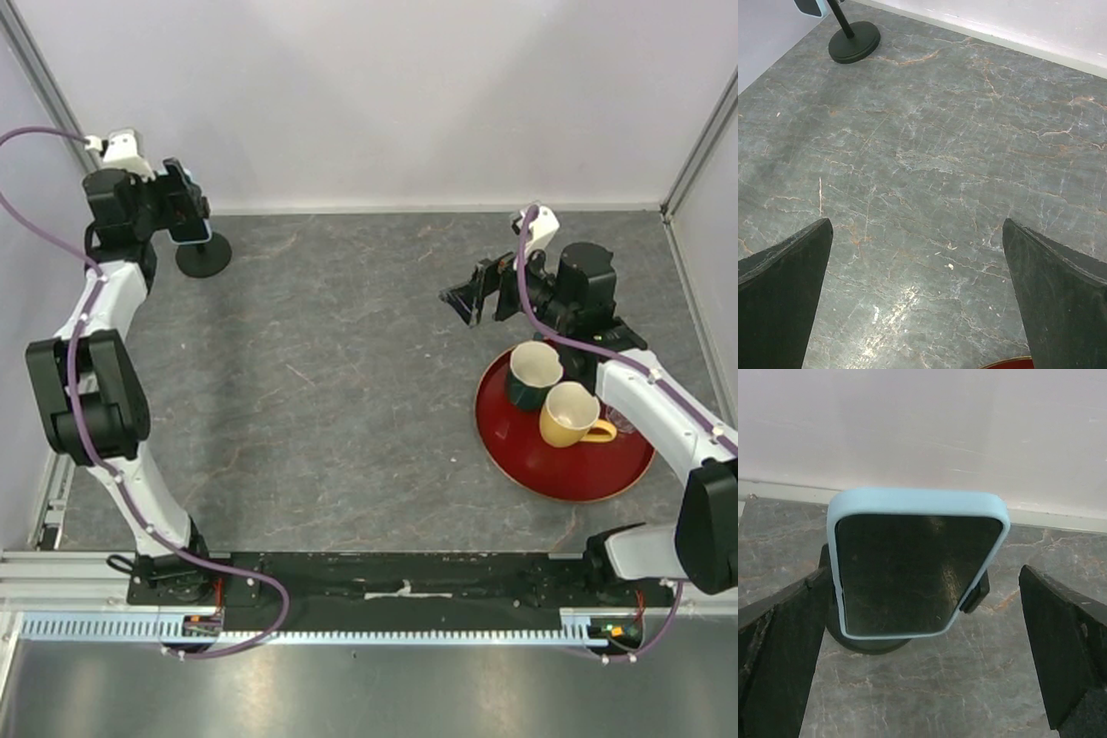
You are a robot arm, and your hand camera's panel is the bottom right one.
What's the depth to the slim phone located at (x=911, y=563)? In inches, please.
About 6.0 in.
